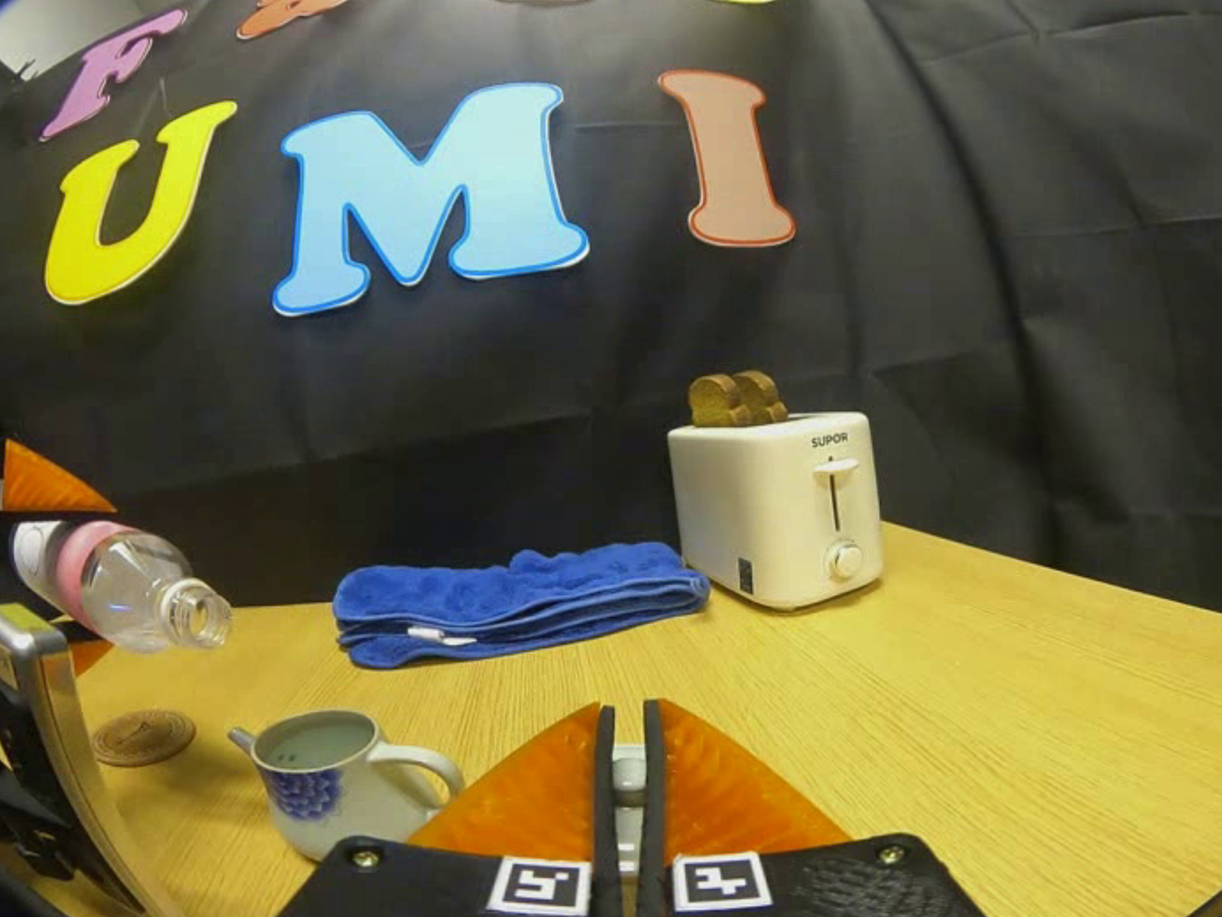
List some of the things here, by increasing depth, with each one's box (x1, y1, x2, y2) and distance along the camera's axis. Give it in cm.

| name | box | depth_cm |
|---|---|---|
| white ceramic cup | [228, 709, 464, 860] | 15.3 |
| white toaster | [668, 412, 883, 610] | 40.7 |
| blue towel | [332, 542, 710, 670] | 42.8 |
| blue letter M | [274, 83, 588, 316] | 57.8 |
| brown letter I | [659, 69, 795, 246] | 64.8 |

